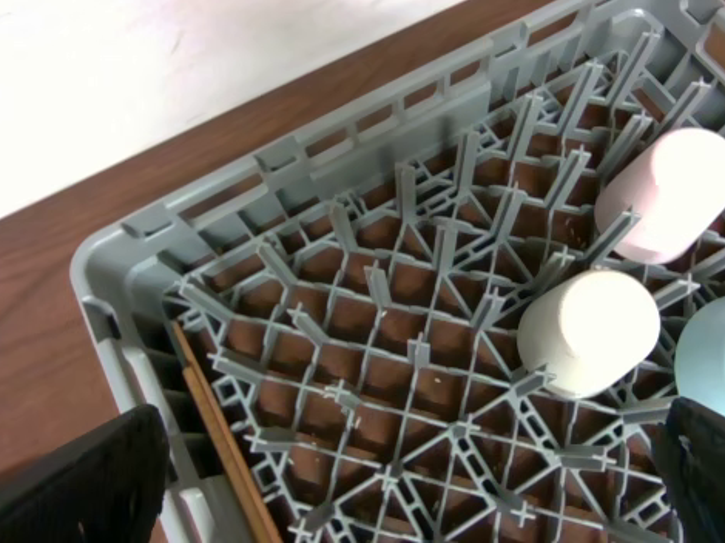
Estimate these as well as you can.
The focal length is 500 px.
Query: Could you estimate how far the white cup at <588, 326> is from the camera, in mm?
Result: 279 mm, roughly.
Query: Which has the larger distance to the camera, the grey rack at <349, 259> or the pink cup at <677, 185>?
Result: The grey rack sits farther back.
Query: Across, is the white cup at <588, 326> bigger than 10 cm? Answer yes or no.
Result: No
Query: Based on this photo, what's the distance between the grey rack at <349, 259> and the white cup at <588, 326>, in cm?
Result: roughly 19.3 cm
